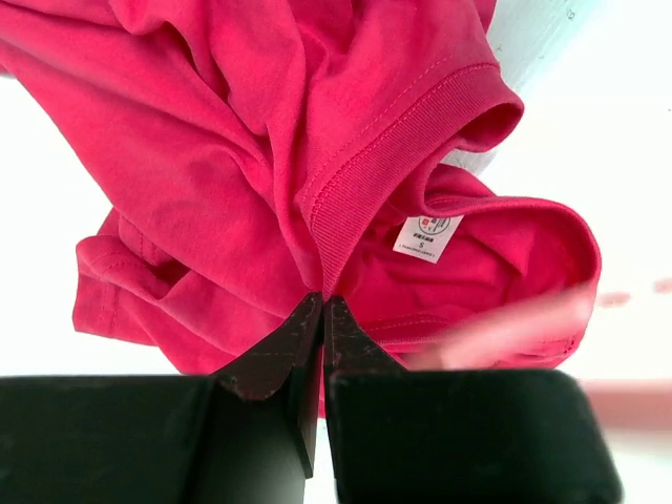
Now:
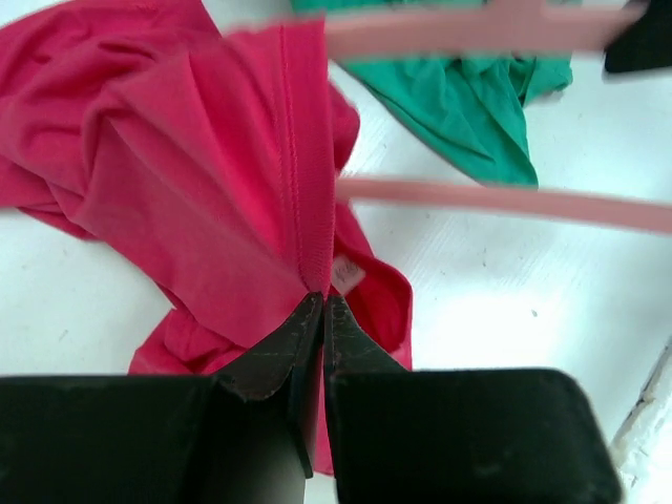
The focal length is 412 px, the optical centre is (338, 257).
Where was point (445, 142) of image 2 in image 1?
out of view
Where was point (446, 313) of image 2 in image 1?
[585, 198]
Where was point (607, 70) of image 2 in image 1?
moved
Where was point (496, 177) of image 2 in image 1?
out of view
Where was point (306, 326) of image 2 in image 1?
on the gripper
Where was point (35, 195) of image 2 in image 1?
out of view
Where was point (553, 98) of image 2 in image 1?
out of view
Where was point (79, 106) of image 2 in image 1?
out of view
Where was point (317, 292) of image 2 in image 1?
on the gripper
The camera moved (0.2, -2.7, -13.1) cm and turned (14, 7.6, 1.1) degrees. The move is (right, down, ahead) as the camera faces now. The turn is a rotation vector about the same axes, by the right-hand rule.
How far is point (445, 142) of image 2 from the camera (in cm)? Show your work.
Match in image 1: out of view, so can't triangulate
Estimated depth ≈ 35.6 cm
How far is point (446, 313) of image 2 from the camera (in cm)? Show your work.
Match in image 1: (585, 198)
Lens distortion: small
With the camera's turn undone = (585, 198) rotated by (-14, -7.6, -1.1) degrees = (514, 296)
Disparity in x = 514 − 446 = 68 px
Pixels from centre = 514 − 338 = 176 px
Depth = (focal length × move right − pixels from centre × move ahead) ÷ disparity = (412 × 0.2 − 176 × (-13.1)) ÷ 68 = (82.4 − (-2305.6)) ÷ 68 = 2388 ÷ 68 = 35.1 cm
